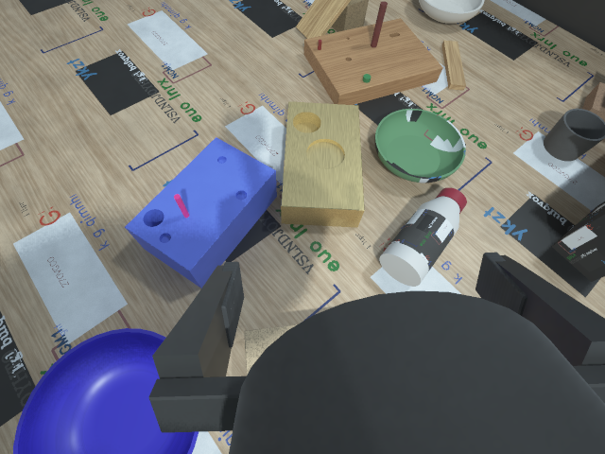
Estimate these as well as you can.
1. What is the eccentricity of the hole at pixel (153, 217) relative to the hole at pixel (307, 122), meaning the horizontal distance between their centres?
about 19.7 cm
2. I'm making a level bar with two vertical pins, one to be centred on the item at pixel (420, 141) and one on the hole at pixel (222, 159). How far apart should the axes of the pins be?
about 22.6 cm
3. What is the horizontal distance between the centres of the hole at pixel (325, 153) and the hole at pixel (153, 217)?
about 18.7 cm
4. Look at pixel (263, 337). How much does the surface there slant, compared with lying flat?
about 0 deg
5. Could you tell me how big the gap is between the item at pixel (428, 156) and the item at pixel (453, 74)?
about 9.2 cm
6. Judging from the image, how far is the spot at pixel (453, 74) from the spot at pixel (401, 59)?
about 8.0 cm
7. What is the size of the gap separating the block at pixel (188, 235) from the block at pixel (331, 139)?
about 0.7 cm
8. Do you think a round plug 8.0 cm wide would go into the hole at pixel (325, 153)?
no
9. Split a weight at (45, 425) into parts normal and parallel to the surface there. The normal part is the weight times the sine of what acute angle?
about 36 deg
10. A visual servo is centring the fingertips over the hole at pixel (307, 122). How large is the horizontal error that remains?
about 24.7 cm
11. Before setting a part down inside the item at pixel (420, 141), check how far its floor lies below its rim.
about 2.5 cm
